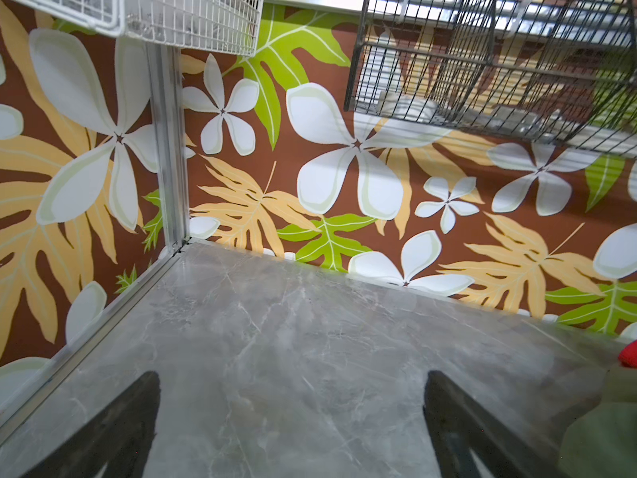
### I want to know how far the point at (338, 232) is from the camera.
The depth of the point at (338, 232) is 52.2 cm.

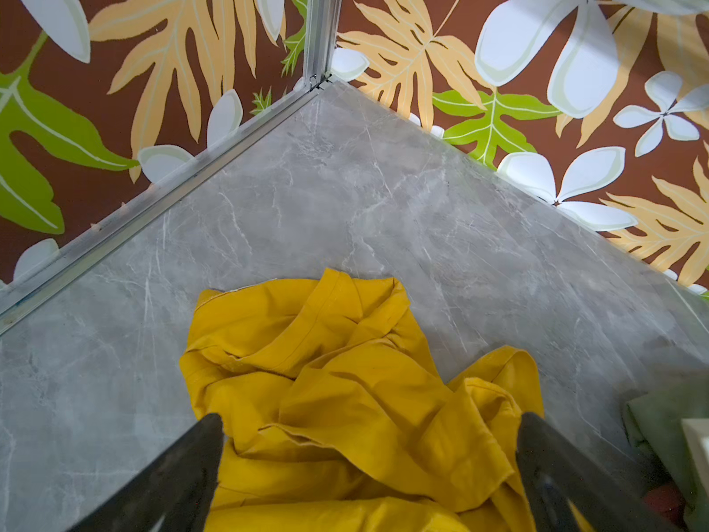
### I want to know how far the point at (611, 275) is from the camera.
The depth of the point at (611, 275) is 42.4 cm.

